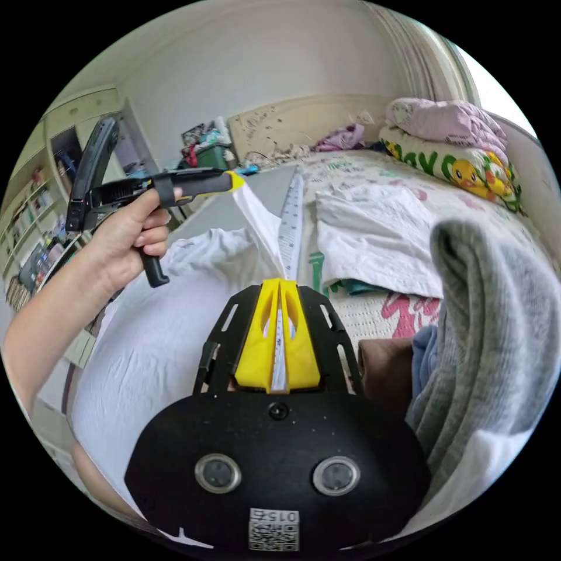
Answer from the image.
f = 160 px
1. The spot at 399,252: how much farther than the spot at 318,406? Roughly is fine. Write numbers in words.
fifteen centimetres
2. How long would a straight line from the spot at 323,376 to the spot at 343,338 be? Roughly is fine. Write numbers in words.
two centimetres
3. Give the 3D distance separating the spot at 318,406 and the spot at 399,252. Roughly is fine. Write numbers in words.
twenty-four centimetres
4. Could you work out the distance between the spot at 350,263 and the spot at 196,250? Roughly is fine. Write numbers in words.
thirty-six centimetres
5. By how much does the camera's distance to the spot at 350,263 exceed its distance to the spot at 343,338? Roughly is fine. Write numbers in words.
twelve centimetres
